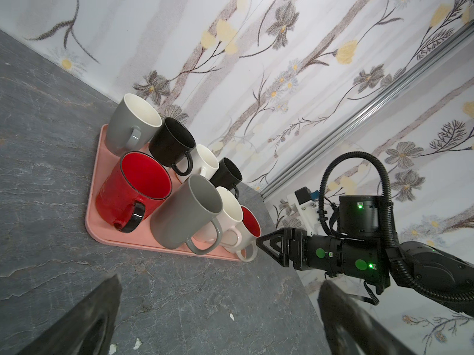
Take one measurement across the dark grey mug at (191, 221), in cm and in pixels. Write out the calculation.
Real size ≈ 13.0 cm
Opposite edges: (166, 247), (219, 194)
Size in the image = √((219 - 166)² + (247 - 194)²) = 75 px
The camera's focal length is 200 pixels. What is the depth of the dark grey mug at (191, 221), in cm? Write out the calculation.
Depth = focal length · real size / size in the image = 200 · 13.0 / 75 = 34.7 cm
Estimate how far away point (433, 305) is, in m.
0.54
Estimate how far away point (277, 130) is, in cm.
81.9
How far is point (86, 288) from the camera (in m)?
0.24
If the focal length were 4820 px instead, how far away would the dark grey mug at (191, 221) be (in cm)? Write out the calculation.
Depth = focal length · real size / size in the image = 4820 · 13.0 / 75 = 835.5 cm
